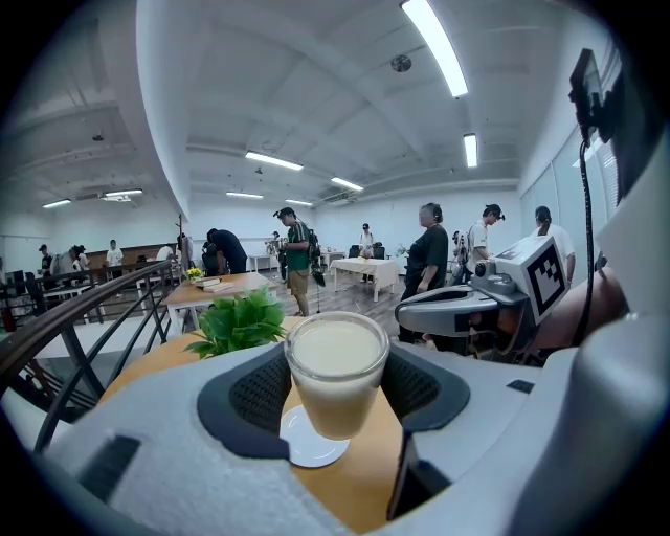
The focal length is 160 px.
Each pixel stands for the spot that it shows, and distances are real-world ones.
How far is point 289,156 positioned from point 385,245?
388.6 centimetres

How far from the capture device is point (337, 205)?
6037 mm

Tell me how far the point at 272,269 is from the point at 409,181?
18.553 ft

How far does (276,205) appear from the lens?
599.9 centimetres

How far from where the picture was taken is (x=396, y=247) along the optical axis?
4831 millimetres

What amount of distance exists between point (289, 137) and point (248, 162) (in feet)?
4.59

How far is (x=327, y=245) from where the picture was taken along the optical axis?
637.2 centimetres

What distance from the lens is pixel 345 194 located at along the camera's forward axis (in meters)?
5.48

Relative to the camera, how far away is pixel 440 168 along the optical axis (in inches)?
129.62

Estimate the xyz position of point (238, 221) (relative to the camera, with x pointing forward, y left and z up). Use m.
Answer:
(5.079, 3.497, 1.611)

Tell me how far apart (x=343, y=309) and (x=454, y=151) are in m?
4.70

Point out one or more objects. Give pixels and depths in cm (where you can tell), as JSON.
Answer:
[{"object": "cup", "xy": [338, 389], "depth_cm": 6.4}, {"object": "dish", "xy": [307, 443]}]

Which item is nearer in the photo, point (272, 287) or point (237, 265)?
point (272, 287)

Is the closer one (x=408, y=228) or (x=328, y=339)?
(x=328, y=339)

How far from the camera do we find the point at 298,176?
4.59 m

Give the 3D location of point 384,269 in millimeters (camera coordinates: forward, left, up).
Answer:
(3095, -993, -72)

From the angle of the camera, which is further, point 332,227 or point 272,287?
point 332,227

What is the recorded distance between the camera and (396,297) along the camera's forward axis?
10.356ft
